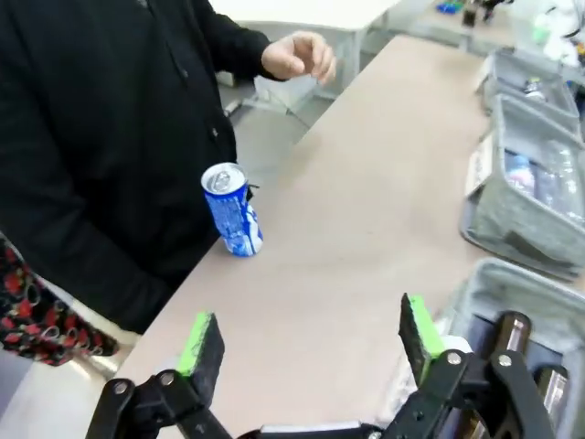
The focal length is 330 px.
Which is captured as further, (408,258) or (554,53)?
(554,53)

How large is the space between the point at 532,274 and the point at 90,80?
1.744 ft

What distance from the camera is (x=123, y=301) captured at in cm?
38.8

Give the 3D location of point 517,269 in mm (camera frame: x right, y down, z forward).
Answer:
(257, 51, 316)

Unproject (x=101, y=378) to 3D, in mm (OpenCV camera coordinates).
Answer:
(-780, 627, 1094)

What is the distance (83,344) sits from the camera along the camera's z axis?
924 mm

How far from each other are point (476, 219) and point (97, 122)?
49.1cm

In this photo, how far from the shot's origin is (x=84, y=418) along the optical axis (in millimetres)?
1020

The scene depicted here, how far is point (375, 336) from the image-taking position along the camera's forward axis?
366mm

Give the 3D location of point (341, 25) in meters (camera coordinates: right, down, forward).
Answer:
(0.172, -0.710, 1.026)

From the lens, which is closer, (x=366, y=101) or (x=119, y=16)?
(x=119, y=16)

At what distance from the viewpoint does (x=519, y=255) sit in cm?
38.7

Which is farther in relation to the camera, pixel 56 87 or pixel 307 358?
pixel 307 358

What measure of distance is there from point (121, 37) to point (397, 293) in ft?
1.475

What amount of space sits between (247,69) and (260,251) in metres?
0.341

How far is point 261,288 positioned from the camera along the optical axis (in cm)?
41.6

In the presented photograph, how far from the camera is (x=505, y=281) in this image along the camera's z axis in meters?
0.335

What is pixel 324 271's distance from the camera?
0.426m

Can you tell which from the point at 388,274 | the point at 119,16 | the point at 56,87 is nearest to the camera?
the point at 56,87

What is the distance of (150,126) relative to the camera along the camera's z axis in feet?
1.208

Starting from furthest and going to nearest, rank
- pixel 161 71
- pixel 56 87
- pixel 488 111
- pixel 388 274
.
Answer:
pixel 488 111 > pixel 388 274 > pixel 161 71 > pixel 56 87

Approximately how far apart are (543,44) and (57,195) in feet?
7.425

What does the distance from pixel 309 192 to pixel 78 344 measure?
95.8 centimetres
